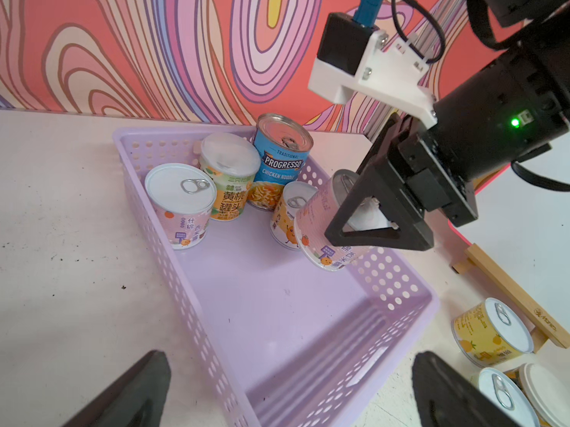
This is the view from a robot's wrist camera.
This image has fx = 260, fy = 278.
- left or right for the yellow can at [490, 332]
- Pretty sure it's right.
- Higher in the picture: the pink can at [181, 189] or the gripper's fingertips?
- The pink can at [181, 189] is higher in the picture.
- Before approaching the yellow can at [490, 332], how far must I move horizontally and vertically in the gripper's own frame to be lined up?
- Shift 27.3 cm right and 20.0 cm down.
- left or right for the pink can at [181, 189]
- Pretty sure it's left.
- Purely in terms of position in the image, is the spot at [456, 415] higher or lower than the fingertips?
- The spot at [456, 415] is lower in the image.
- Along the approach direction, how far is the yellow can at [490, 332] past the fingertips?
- Estimated 18.7 cm.
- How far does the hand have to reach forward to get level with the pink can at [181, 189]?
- 20.8 cm forward.
